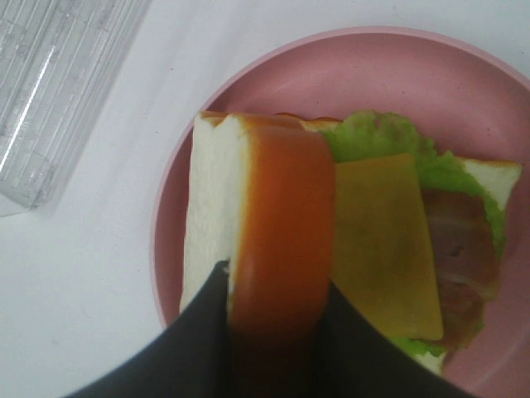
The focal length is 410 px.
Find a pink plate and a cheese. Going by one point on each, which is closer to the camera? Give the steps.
Pink plate: pixel (466, 99), depth: about 20.1 cm
Cheese: pixel (383, 263), depth: about 17.5 cm
Comparison: 17.5 < 20.1
Closer: cheese
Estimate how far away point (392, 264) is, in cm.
17.4
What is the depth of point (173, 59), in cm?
24.8
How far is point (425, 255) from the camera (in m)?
0.172
